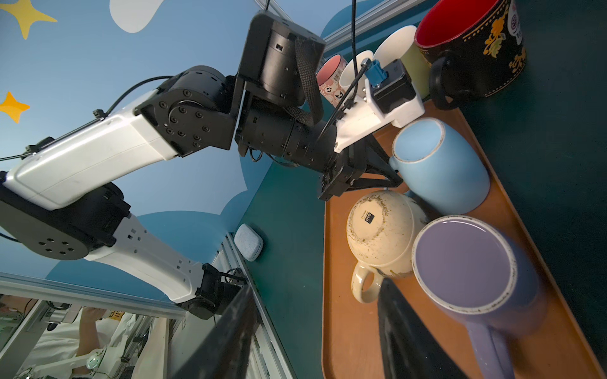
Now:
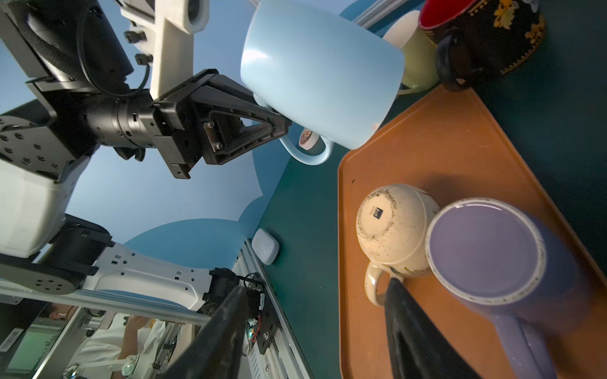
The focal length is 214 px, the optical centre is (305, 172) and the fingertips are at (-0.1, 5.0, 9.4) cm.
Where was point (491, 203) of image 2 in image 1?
[473, 222]
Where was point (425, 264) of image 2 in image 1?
[409, 268]
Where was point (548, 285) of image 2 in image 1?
[516, 298]
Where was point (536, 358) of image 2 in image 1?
[500, 361]
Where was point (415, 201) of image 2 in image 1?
[404, 209]
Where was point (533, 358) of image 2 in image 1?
[498, 360]
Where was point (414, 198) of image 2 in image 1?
[404, 207]
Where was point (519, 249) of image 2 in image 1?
[494, 266]
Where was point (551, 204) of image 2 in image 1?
[521, 225]
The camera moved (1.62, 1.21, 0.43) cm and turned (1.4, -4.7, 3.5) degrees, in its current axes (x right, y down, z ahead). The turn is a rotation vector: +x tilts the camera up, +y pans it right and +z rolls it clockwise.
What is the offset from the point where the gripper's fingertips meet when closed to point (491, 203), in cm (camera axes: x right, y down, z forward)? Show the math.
Match in image 1: (473, 222)
Lens distortion: small
Without the rotation = (473, 222) rotated by (-1.4, 4.7, -3.5) degrees = (508, 220)
Disparity in x = 508 - 491 = 17 px
Pixels from centre = 508 - 305 = 203 px
Depth = (focal length * move right - pixels from centre * move ahead) / disparity = (214 * 1.62 - 203 * 0.43) / 17 = (346.68 - 87.29) / 17 = 259.39 / 17 = 15.3 cm
Right of the camera = (x - centre x) * depth / focal length = (491 - 305) * 15.3 / 214 = 13.3 cm
Down from the camera = (y - centre y) * depth / focal length = (203 - 172) * 15.3 / 214 = 2.2 cm
Offset = (right, down, depth) - fingertips = (13.3, 2.2, 15.3) - (-0.1, 5.0, 9.4) = (13.4, -2.8, 5.9) cm
Between the fingers? no
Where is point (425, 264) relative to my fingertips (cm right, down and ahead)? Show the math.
Match in image 1: (409, 268)
Lens distortion: small
Without the rotation = (409, 268) rotated by (-1.4, 4.7, -3.5) degrees = (439, 272)
Disparity in x = 439 - 425 = 14 px
Pixels from centre = 439 - 305 = 134 px
Depth = (focal length * move right - pixels from centre * move ahead) / disparity = (214 * 1.62 - 134 * 0.43) / 14 = (346.68 - 57.62) / 14 = 289.06 / 14 = 20.6 cm
Right of the camera: about 11.6 cm
Down from the camera: about 8.3 cm
Offset = (right, down, depth) - fingertips = (11.6, 8.3, 20.6) - (-0.1, 5.0, 9.4) = (11.7, 3.3, 11.2) cm
Between the fingers? no
